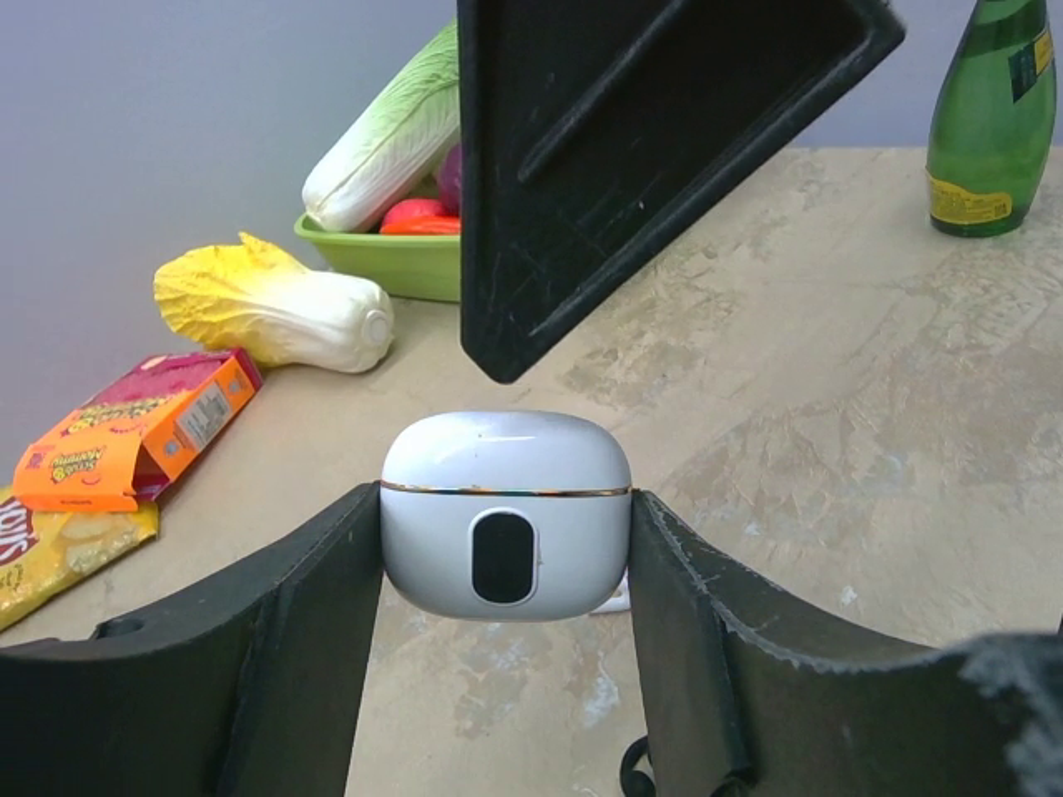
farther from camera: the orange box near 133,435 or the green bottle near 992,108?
The orange box is deeper.

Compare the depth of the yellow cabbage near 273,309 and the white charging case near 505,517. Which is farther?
The yellow cabbage is the more distant one.

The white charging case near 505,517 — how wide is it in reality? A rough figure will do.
I'd estimate 5 centimeters.

